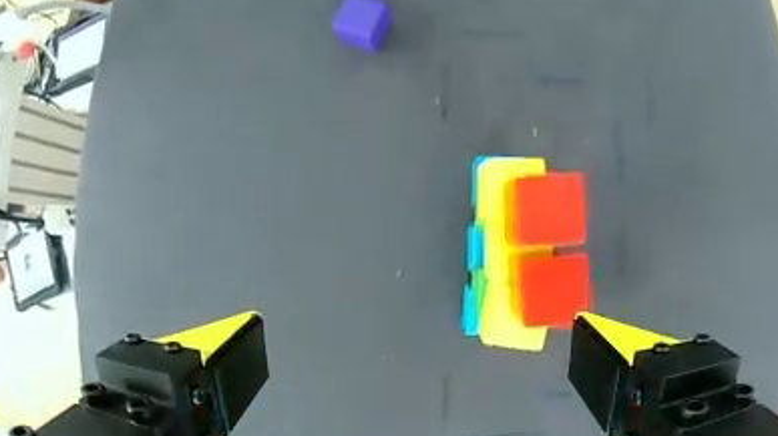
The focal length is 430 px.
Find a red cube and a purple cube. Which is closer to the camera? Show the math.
Red cube: at (547, 203), depth ≈ 17.2 cm
Purple cube: at (360, 25), depth ≈ 27.7 cm
Compare the depths: 17.2 < 27.7
Closer to the camera: red cube
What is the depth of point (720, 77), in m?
0.31
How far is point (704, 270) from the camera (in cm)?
28.3
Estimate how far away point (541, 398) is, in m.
0.27
